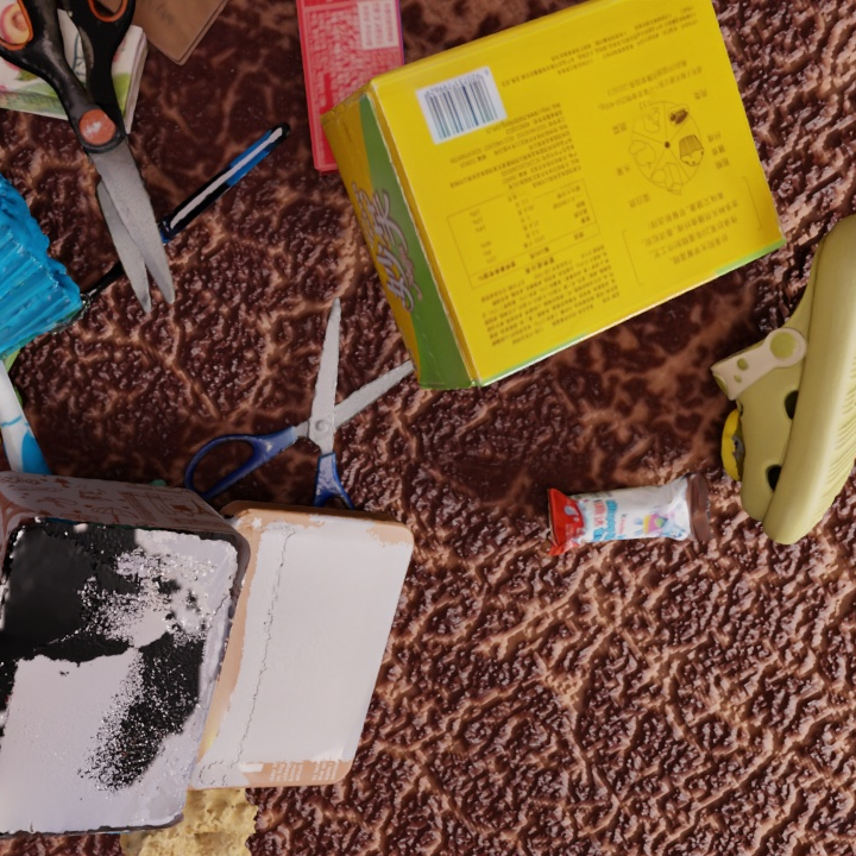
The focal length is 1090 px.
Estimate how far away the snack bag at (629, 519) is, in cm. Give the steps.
Edges: (550, 521), (708, 505)
Physical size across the view ≈ 9.7 cm
Size in pixels = sqrt((708 - 550)^2 + (521 - 505)^2) = 159 px
Distance = focal length * physical size / size in pixels = 1090 * 9.7 / 159 = 66.5 cm
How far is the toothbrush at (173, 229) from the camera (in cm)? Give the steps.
Edges: (82, 301), (289, 125)
Physical size across the view ≈ 16.0 cm
Size in pixels = sqrt((289 - 82)^2 + (301 - 125)^2) = 272 px
Distance = focal length * physical size / size in pixels = 1090 * 16.0 / 272 = 64.1 cm
